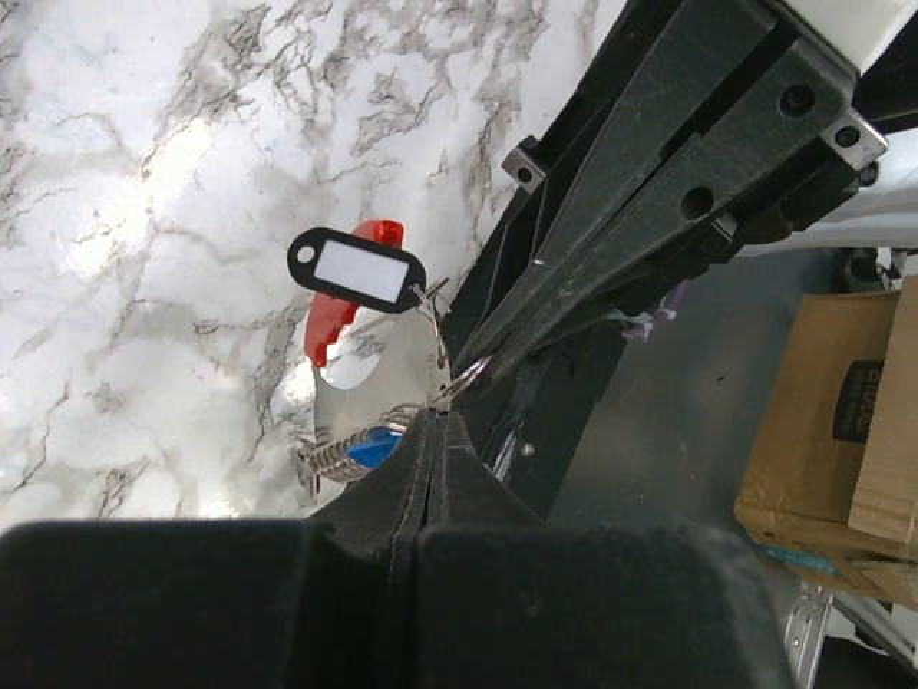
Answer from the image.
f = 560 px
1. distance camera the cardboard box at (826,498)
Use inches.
approximately 19.4 inches
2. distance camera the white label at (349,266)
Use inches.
approximately 7.5 inches
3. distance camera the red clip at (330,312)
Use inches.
approximately 10.1 inches
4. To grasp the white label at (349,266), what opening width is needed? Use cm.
approximately 1.4 centimeters
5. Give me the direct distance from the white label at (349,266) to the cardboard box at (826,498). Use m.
approximately 0.497 meters
